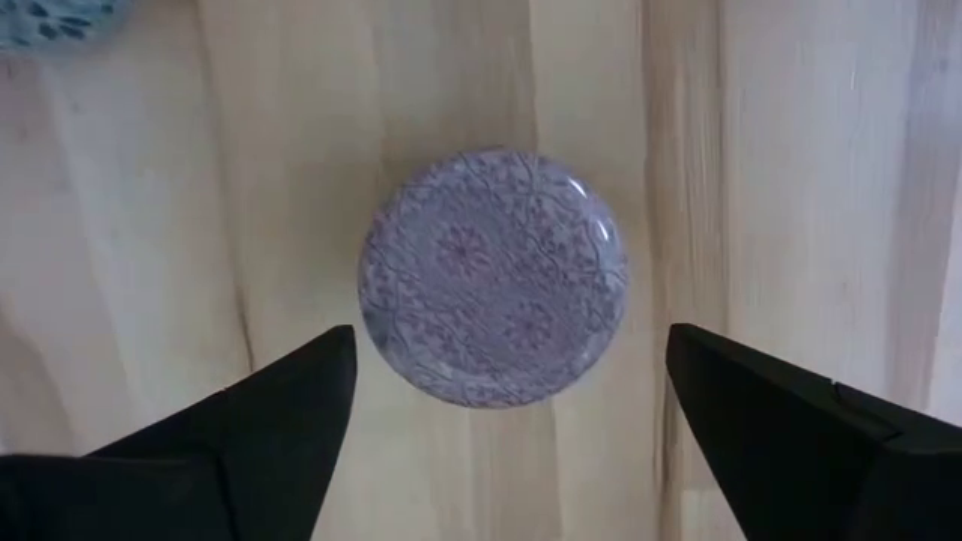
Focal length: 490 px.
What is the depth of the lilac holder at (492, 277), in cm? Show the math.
Physical size ≈ 6.0 cm
Opposite edges: (399, 373), (586, 186)
Apparent size = √((586 − 399)² + (373 − 186)²) = 264 px
Distance from the camera = focal length × physical size ÷ apparent size = 490 × 6.0 ÷ 264 = 11.1 cm
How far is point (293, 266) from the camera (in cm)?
14.6
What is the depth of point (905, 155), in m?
0.14
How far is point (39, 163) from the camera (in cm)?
13.7
